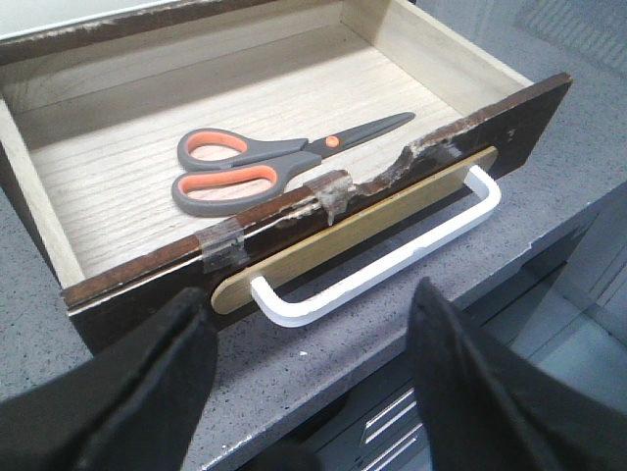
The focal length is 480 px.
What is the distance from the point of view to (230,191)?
32.1cm

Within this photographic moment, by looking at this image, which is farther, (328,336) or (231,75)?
(231,75)

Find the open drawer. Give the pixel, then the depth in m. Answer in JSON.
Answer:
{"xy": [118, 305], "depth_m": 0.191}

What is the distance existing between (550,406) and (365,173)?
0.892 feet

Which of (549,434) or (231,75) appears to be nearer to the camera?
(549,434)

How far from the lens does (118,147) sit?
1.124 ft

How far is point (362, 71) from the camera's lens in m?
0.419

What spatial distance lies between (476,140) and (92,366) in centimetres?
25.0

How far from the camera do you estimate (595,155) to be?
1.738 feet

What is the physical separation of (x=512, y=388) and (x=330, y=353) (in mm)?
307

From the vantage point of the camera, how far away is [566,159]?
1.723 feet

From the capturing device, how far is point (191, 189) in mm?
315

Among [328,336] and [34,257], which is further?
[34,257]

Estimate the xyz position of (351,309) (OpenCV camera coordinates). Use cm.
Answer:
(3.0, 7.9, 39.5)

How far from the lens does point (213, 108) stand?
378 millimetres

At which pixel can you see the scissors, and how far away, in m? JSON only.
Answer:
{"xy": [278, 167], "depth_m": 0.326}

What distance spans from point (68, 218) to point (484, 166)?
26.3 cm

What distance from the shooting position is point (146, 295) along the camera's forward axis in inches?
7.77

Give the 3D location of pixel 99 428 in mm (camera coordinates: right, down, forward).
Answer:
(-30, 30, 67)
